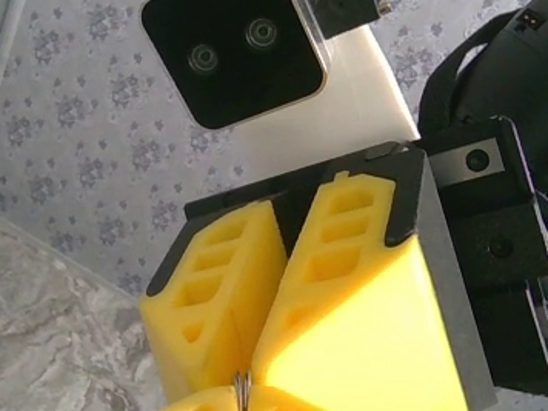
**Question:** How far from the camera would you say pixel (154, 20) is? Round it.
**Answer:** Roughly 16 cm.

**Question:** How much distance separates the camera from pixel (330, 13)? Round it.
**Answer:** Roughly 16 cm.

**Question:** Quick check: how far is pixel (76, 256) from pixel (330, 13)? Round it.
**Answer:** Roughly 78 cm.

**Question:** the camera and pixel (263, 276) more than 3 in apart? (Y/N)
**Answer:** Y.

